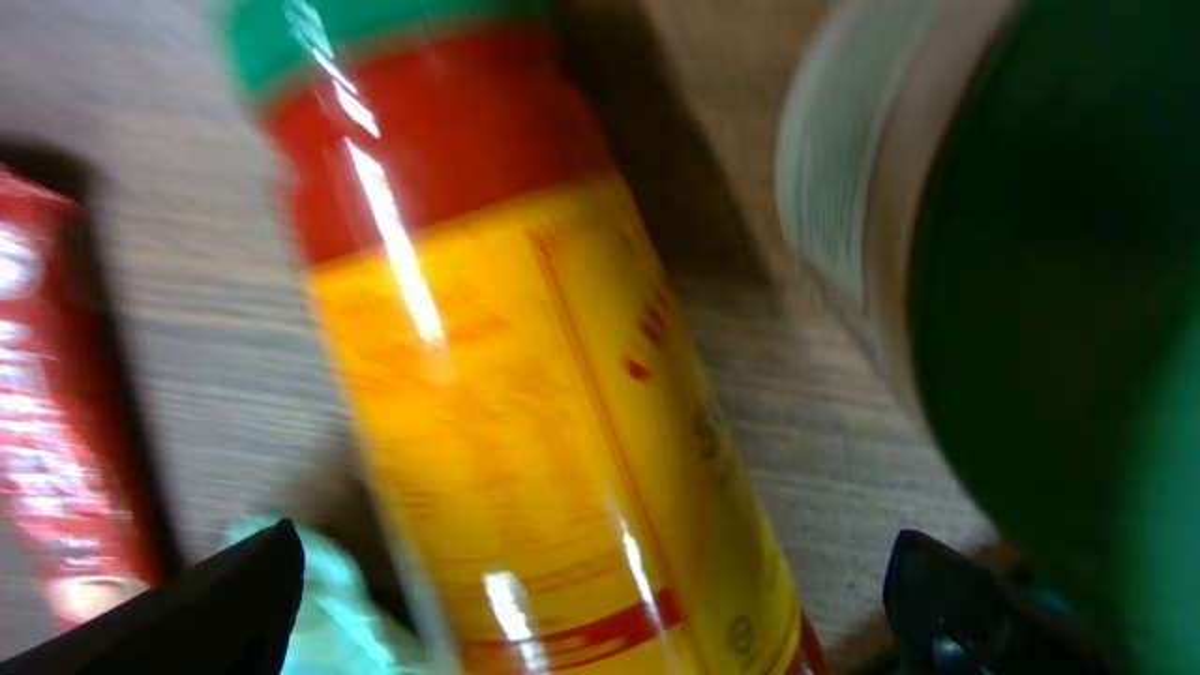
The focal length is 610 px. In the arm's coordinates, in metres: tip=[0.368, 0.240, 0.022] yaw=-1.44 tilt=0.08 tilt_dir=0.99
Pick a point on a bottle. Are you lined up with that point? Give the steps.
Bottle: at (589, 554)
Where the gripper would land: (604, 444)
Gap right in the image: about 0.001 m
Gap up in the image: about 0.019 m (as if seen from straight overhead; perspective puts the point's pixel below the landing spot)
Image right, in the arm's axes = (cos(yaw), sin(yaw)) = (cos(-1.44), sin(-1.44)) = (0.130, -0.991)
Image up, in the arm's axes = (-sin(yaw), cos(yaw)) = (0.991, 0.130)
Move = gap right * image right + gap up * image up = 0.001 * (0.130, -0.991) + 0.019 * (0.991, 0.130) = (0.019, 0.001) m
New position = tip + move = (0.368, 0.240) + (0.019, 0.001) = (0.387, 0.241) m
Distance to move = sqrt(0.019^2 + 0.001^2) = 0.019 m
Lined up (within 0.02 m)? 0.019 < 0.02, so yes
